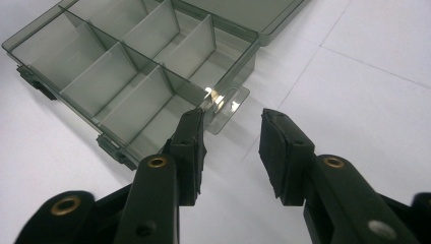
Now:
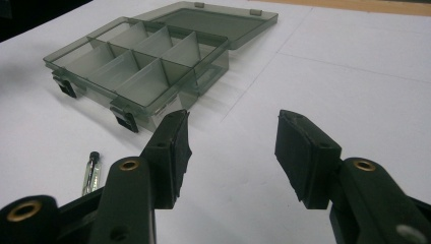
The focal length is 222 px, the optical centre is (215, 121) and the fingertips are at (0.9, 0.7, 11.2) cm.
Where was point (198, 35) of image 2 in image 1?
[215, 21]
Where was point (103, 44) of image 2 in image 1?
[82, 23]
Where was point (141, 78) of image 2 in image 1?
[137, 97]
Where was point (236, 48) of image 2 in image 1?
[267, 43]
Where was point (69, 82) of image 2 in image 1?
[42, 84]
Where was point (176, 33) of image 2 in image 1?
[184, 8]
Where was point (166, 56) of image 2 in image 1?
[170, 62]
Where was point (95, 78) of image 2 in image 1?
[75, 94]
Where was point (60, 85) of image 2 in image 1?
[31, 85]
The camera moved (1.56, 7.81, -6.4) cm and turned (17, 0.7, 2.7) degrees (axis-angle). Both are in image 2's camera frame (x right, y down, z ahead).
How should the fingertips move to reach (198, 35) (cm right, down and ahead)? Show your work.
Same point in image 1: (215, 21)
Lens distortion: small
With the camera's turn undone = (215, 21) rotated by (-17, -0.7, -2.7) degrees = (210, 93)
Disparity in y = 93 - 35 = 58 px
Pixels from centre = 93 - 121 = -28 px
Depth = (focal length * move down - pixels from centre * move ahead) / disparity = (222 * 7.81 - (-28) * (-6.4)) / 58 = (1733.82 - 179.2) / 58 = 1554.62 / 58 = 26.8 cm
Right of the camera ≈ -2.0 cm
Down from the camera ≈ -10.5 cm
From the fingertips = (right, down, depth) - fingertips = (-2.0, -10.5, 26.8) - (0.9, 0.7, 11.2) = (-2.9, -11.2, 15.6) cm
Is that point where the fingertips would close? no
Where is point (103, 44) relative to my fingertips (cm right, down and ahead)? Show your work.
Same point in image 1: (82, 23)
Lens distortion: small
With the camera's turn undone = (82, 23) rotated by (-17, -0.7, -2.7) degrees = (86, 100)
Disparity in y = 100 - 44 = 56 px
Pixels from centre = 100 - 121 = -21 px
Depth = (focal length * move down - pixels from centre * move ahead) / disparity = (222 * 7.81 - (-21) * (-6.4)) / 56 = (1733.82 - 134.4) / 56 = 1599.42 / 56 = 28.6 cm
Right of the camera ≈ -14.6 cm
Down from the camera ≈ -10.1 cm
From the fingertips = (right, down, depth) - fingertips = (-14.6, -10.1, 28.6) - (0.9, 0.7, 11.2) = (-15.5, -10.8, 17.4) cm
Is that point where the fingertips would close? no
